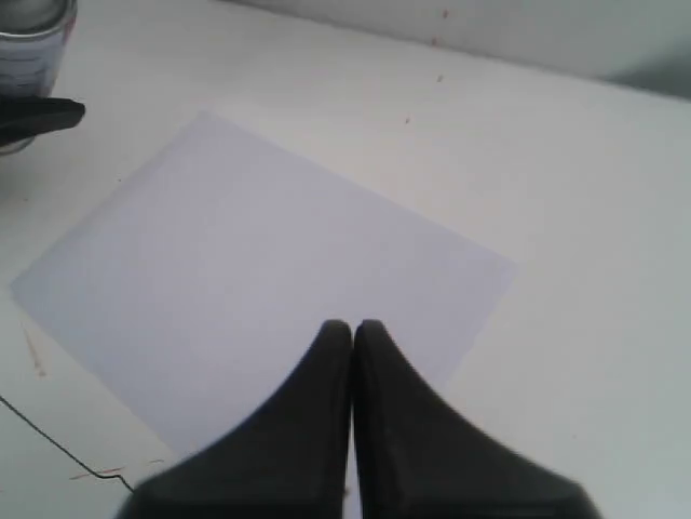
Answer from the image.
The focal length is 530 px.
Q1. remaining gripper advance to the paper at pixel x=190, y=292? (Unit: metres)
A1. Looks like 0.236 metres.

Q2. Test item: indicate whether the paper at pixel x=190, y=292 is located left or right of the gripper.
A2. Confirmed: left.

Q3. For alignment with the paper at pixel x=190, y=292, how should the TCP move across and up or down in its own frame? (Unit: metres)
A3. The gripper should go 0.106 metres left and 0.092 metres down.

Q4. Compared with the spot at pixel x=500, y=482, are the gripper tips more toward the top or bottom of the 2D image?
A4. The gripper tips are nearer the top of the 2D image than the spot at pixel x=500, y=482.

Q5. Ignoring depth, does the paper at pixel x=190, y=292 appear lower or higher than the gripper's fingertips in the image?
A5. In the image, the paper at pixel x=190, y=292 appears higher than the gripper's fingertips.

